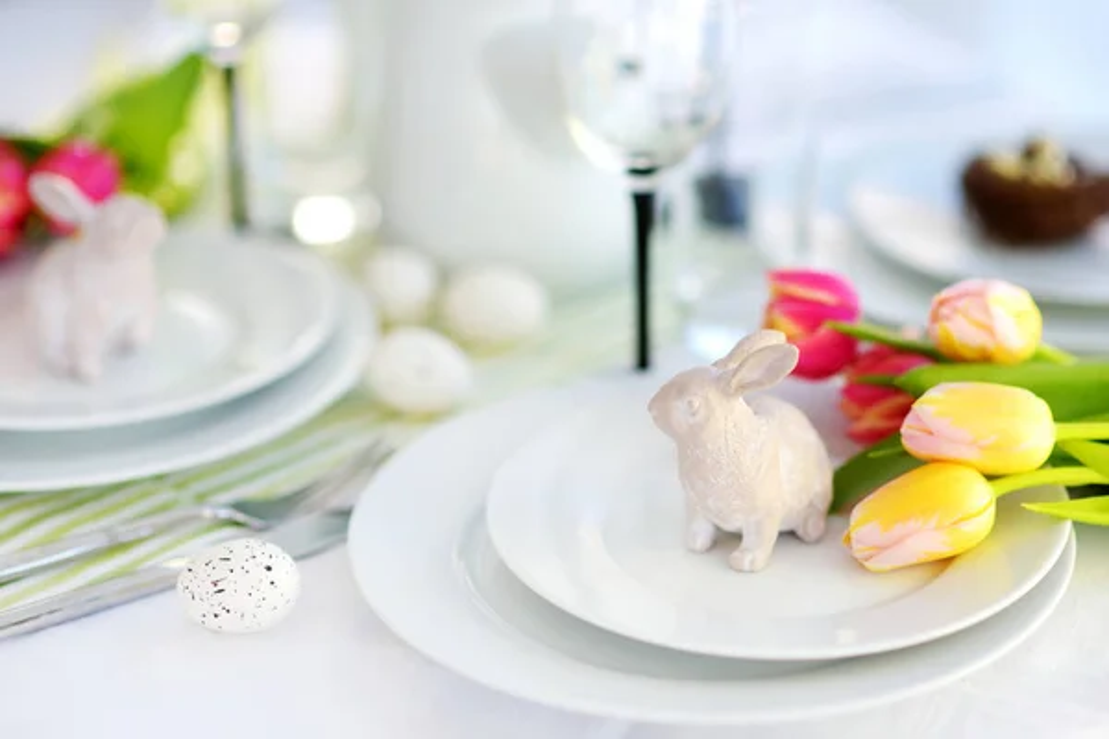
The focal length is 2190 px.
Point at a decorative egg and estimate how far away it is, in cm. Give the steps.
Location: (239, 586)
Edges: (180, 593), (298, 579)
Apparent span = √((298 - 180)² + (593 - 579)²) = 119 px
True span ≈ 4.4 cm
Distance = focal length × true span / apparent span = 2190 × 4.4 / 119 = 81.0 cm
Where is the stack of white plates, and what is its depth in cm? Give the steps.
Location: (655, 612)
Edges: (355, 523), (1032, 629)
Apparent span = √((1032 - 355)² + (629 - 523)²) = 685 px
True span ≈ 24.7 cm
Distance = focal length × true span / apparent span = 2190 × 24.7 / 685 = 79.0 cm
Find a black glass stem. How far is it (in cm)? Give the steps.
Location: (644, 274)
Edges: (642, 370), (644, 191)
Apparent span = √((644 - 642)² + (370 - 191)²) = 179 px
True span ≈ 8.3 cm
Distance = focal length × true span / apparent span = 2190 × 8.3 / 179 = 101.5 cm
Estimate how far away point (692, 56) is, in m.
0.97
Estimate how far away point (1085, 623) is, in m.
0.82
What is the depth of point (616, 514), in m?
0.85
